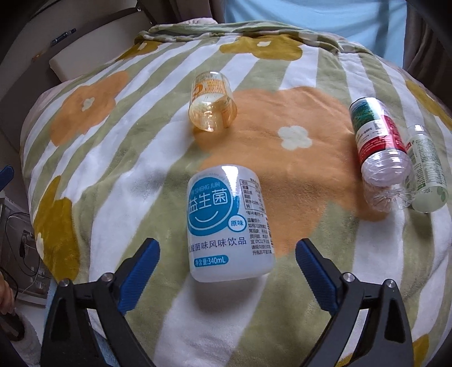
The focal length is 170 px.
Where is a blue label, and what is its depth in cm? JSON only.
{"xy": [212, 204], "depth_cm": 10.8}
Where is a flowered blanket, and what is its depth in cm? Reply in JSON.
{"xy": [112, 152], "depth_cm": 24.3}
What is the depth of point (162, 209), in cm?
17.5
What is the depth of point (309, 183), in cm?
15.8
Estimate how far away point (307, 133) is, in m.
0.196
